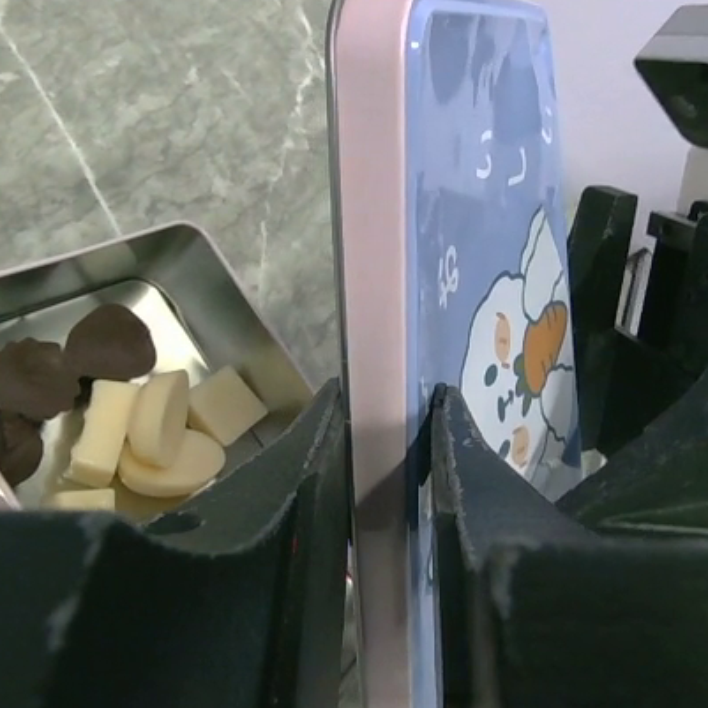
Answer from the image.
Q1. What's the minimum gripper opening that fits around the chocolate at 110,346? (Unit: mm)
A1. 32 millimeters.

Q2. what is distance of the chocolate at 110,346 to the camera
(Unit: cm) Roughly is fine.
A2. 26 centimeters.

